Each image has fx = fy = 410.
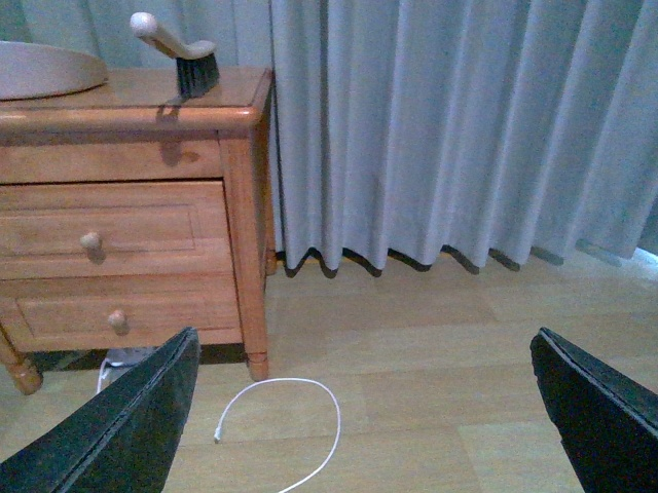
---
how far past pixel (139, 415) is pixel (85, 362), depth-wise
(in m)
I'd say 0.703 meters.
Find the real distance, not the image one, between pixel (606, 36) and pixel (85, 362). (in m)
About 1.166 meters apart.
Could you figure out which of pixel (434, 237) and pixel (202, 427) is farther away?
I'd go with pixel (434, 237).
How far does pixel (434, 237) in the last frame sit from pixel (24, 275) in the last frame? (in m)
Estimated: 0.785 meters.
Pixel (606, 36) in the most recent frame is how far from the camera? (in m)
I'd estimate 0.768 meters.
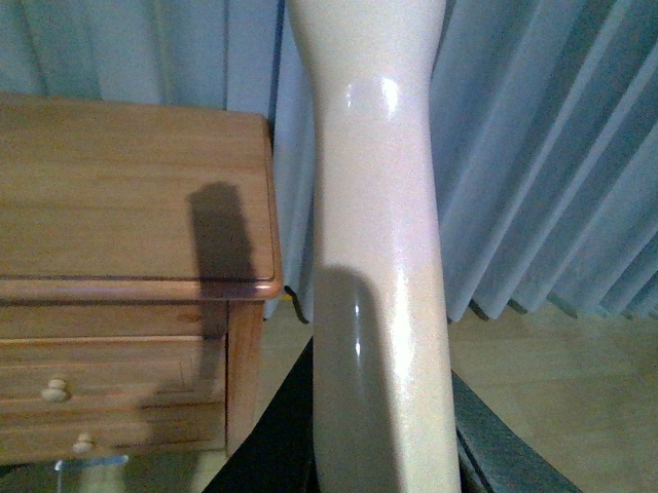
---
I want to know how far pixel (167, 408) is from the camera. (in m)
About 0.542 meters from the camera.
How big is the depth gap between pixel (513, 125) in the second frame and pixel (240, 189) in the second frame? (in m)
Depth difference is 0.274 meters.
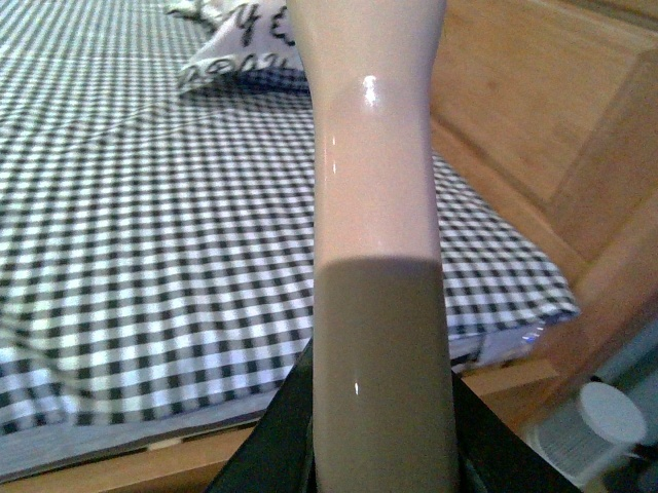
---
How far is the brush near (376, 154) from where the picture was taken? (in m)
That's 0.079 meters.
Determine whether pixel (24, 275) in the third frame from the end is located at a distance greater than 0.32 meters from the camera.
Yes.
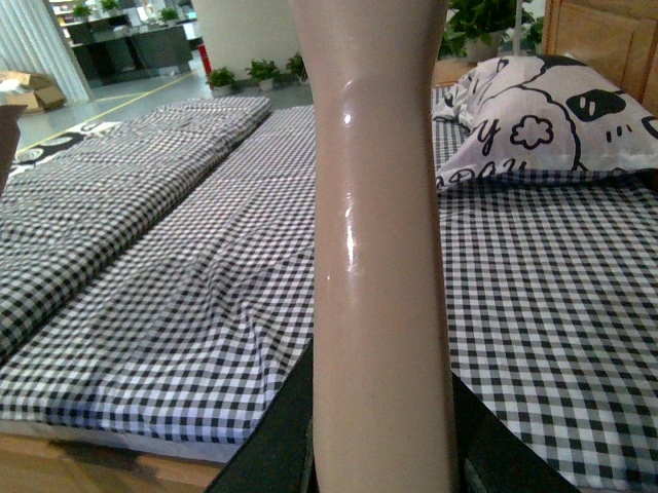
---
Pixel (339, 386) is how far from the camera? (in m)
Maybe 0.068 meters.
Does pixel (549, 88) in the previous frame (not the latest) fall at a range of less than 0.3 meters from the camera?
No.
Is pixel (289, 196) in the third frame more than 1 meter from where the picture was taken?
No.
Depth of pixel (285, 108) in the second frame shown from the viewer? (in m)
The depth is 0.671 meters.
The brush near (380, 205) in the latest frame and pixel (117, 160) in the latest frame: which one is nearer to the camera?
The brush near (380, 205) in the latest frame is nearer the lens.
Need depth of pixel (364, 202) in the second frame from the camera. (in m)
0.075 meters or so.
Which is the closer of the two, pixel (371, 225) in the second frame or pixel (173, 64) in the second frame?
It looks like pixel (371, 225) in the second frame is nearer.
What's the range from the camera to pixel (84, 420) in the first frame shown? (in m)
The depth is 0.070 meters.
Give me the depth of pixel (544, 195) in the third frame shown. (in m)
0.552 meters or so.
